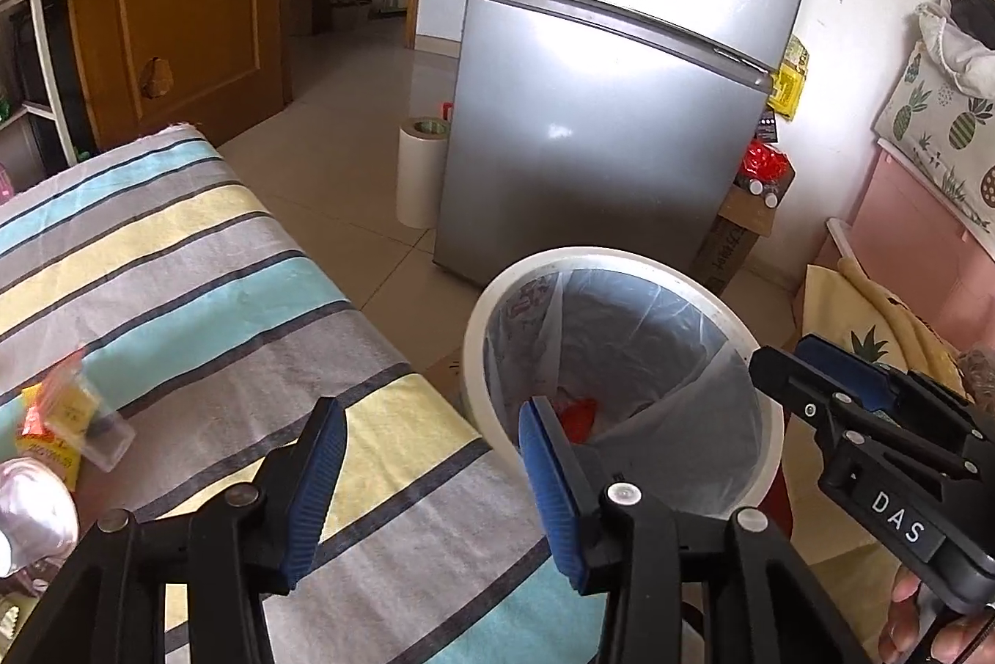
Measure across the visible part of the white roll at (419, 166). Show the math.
True size ≈ 27.7 cm
Endpoints: (411, 228), (426, 117)
Size in the image = √((426 - 411)² + (228 - 117)²) = 112 px
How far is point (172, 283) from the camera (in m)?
0.231
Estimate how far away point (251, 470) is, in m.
0.164
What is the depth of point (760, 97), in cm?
47.4
